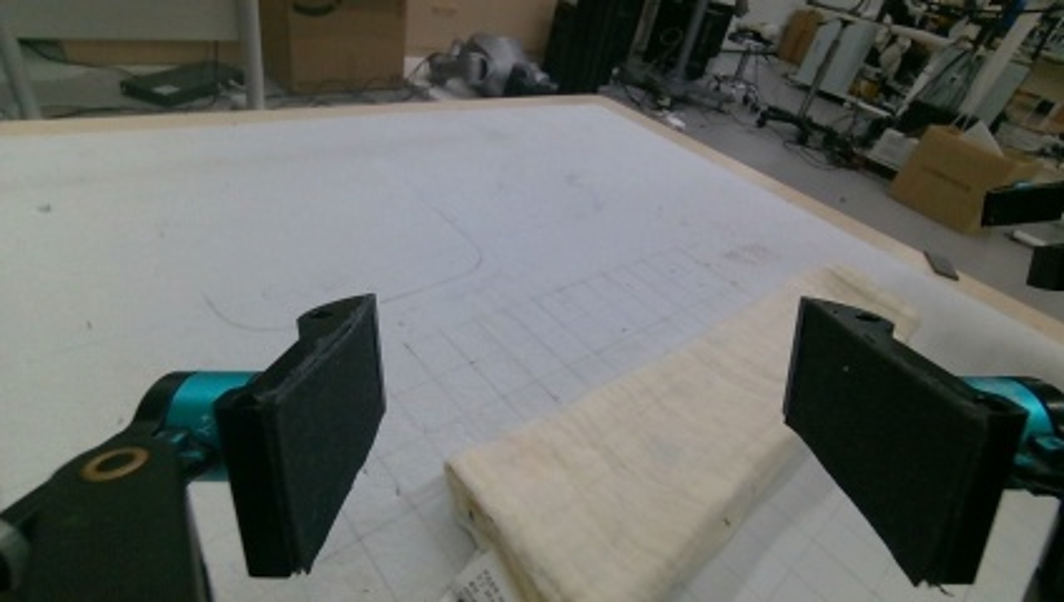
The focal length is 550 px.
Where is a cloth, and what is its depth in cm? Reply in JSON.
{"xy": [608, 495], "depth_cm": 18.2}
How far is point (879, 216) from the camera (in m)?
2.485
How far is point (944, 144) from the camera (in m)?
2.535
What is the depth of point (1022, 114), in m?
3.268
